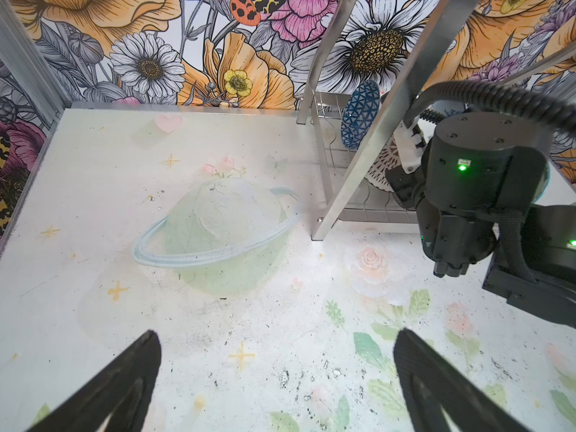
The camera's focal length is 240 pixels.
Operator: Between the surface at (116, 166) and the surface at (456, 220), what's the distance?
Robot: 488 millimeters.
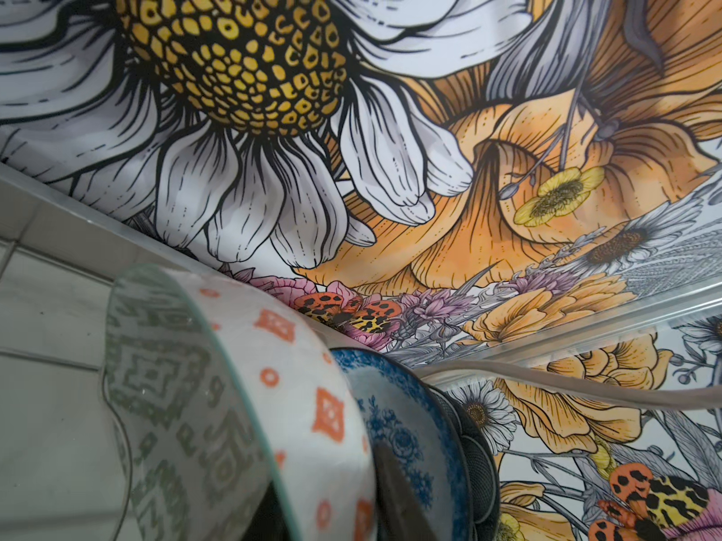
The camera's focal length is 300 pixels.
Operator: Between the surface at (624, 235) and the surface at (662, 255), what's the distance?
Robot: 102 millimeters.
